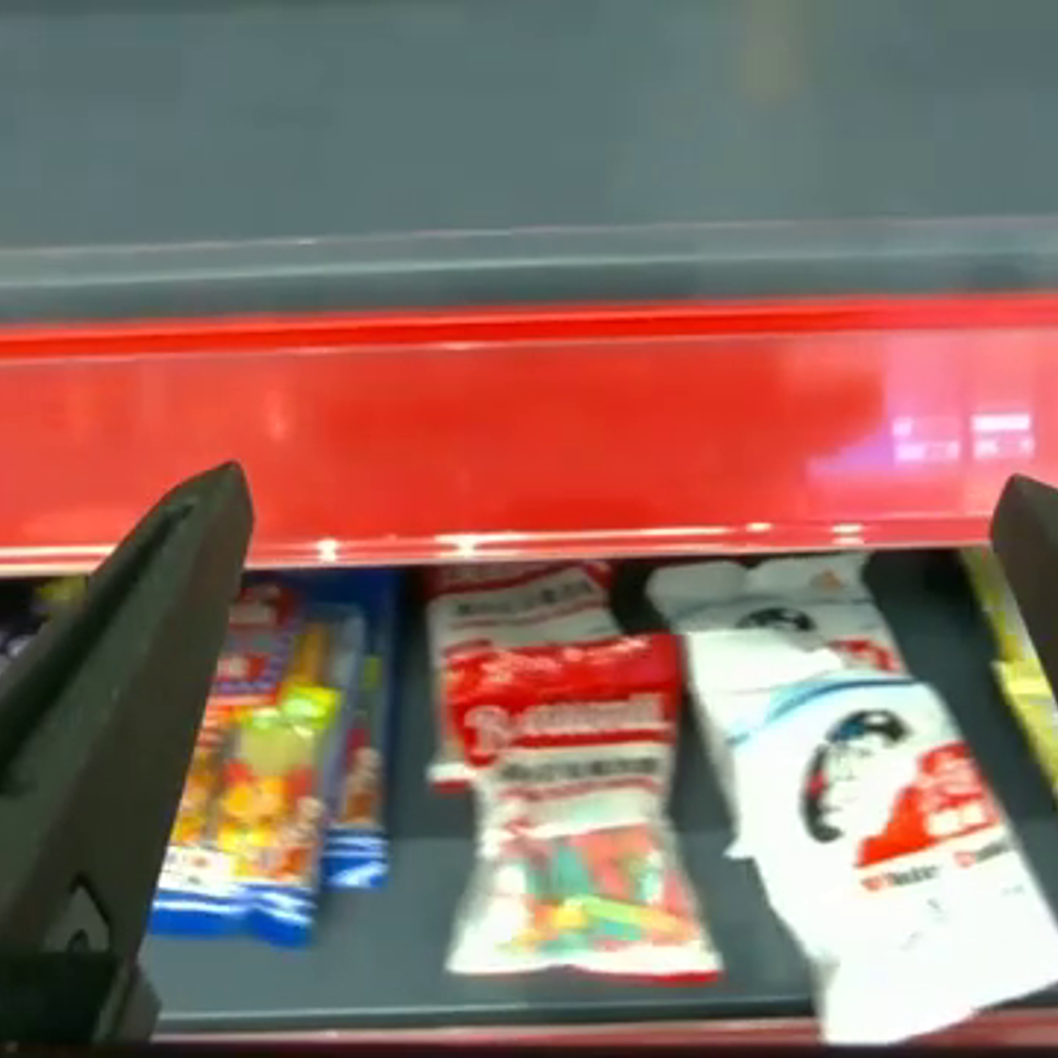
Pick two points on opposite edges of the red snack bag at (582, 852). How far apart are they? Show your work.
Real span ≈ 16.4 cm
Edges: (578, 645), (585, 971)
Apparent span = √((585 − 578)² + (971 − 645)²) = 326 px
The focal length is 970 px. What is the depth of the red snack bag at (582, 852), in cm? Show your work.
Depth = focal length × real span ÷ apparent span = 970 × 16.4 ÷ 326 = 48.8 cm
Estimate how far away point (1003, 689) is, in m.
0.541
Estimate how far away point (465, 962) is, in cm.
45.0
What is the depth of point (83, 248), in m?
0.152
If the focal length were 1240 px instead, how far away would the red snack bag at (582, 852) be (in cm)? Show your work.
Depth = focal length × real span ÷ apparent span = 1240 × 16.4 ÷ 326 = 62.4 cm
